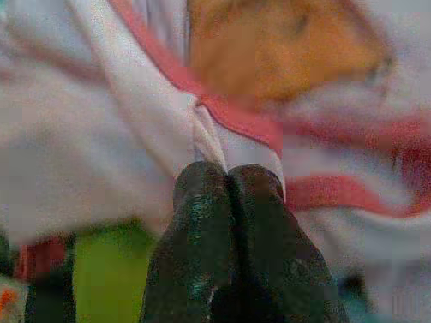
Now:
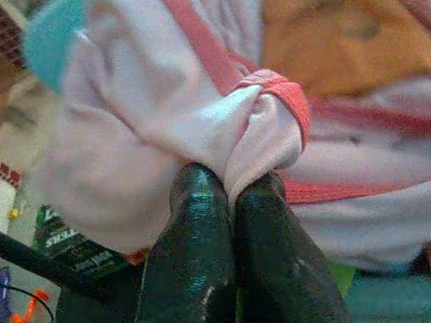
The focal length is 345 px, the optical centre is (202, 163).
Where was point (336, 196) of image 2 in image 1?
hidden
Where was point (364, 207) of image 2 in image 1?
hidden
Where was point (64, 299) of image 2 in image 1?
[32, 299]
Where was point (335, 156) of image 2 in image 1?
hidden
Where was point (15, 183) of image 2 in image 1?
out of view
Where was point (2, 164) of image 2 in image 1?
out of view
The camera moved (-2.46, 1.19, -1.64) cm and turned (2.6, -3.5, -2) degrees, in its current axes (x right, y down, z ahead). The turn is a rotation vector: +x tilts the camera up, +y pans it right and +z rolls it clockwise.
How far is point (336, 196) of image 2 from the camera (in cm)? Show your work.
Match in image 1: hidden, so can't triangulate
Estimated depth ~ 12.2 cm
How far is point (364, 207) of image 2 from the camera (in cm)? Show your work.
Match in image 1: hidden, so can't triangulate
Estimated depth ~ 12.3 cm
